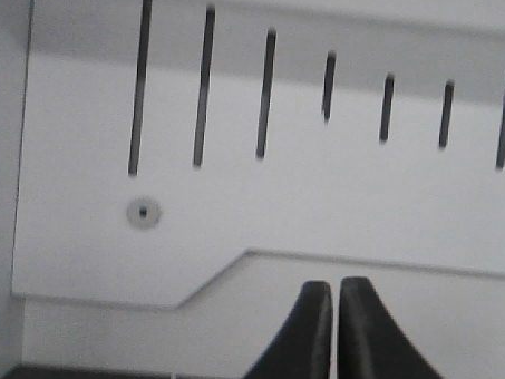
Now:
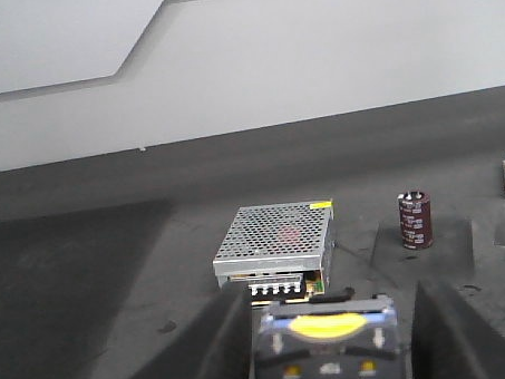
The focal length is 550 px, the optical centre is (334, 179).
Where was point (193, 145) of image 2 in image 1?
out of view
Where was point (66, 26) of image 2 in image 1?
[149, 257]
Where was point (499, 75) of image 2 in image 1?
out of view
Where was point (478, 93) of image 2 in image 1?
out of view
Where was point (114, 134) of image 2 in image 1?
[153, 359]
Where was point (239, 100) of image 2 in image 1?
hidden
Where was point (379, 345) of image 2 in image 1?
moved
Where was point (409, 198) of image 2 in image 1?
out of view
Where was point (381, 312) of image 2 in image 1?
moved
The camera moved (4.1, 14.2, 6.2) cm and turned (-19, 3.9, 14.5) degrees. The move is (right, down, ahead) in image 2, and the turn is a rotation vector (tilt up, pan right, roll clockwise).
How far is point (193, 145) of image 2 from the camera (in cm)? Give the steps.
Match in image 1: out of view, so can't triangulate
Estimated depth ≈ 92.4 cm
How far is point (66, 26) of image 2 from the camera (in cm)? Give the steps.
Match in image 1: (149, 257)
Lens distortion: small
Without the rotation = (149, 257) rotated by (19, -3.9, -14.5) degrees = (110, 124)
Parallax in y = 124 − 26 = 98 px
Pixels from centre = 124 − 179 = -55 px
Depth = (focal length × move down − pixels from centre × move ahead) / parallax = (550 × 14.2 − (-55) × 6.2) / 98 = (7810 − (-341)) / 98 = 8151 / 98 = 83.2 cm
